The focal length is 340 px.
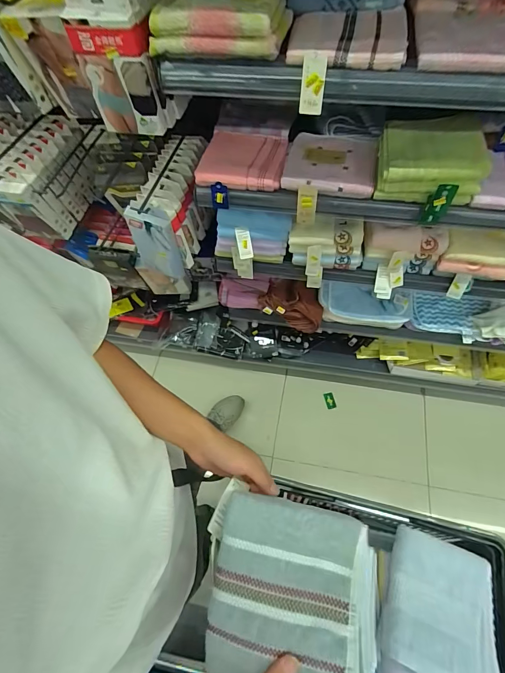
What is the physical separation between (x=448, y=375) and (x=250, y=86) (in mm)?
1279

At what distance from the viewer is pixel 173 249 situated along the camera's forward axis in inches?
33.68

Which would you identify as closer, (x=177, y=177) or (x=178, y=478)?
(x=178, y=478)

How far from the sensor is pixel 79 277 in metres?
0.406

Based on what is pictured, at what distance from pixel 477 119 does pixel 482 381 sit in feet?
3.288

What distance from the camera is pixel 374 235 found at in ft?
2.644

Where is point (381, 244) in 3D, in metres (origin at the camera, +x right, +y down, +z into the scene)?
(0.323, -0.231, 0.815)

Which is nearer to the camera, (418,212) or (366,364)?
(418,212)

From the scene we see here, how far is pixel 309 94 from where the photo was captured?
19.98 inches

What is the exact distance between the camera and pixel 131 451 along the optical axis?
39.6cm

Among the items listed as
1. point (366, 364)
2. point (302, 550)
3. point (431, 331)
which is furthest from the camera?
point (366, 364)

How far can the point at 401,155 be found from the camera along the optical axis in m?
0.633

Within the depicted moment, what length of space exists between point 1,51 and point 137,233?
0.386 metres

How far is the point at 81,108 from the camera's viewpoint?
67.8cm

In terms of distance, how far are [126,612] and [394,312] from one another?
1.014 meters

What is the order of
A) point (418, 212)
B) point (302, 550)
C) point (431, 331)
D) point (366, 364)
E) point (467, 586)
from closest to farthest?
point (302, 550), point (467, 586), point (418, 212), point (431, 331), point (366, 364)

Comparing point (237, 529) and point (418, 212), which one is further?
point (418, 212)

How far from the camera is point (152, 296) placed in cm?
148.1

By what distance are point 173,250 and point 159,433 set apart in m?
0.539

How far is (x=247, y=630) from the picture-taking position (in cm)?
36.5

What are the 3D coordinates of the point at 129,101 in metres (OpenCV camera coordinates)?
(-0.211, -0.405, 0.569)

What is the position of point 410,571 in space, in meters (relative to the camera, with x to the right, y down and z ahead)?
(0.265, 0.389, 0.565)

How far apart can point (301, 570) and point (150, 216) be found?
741mm
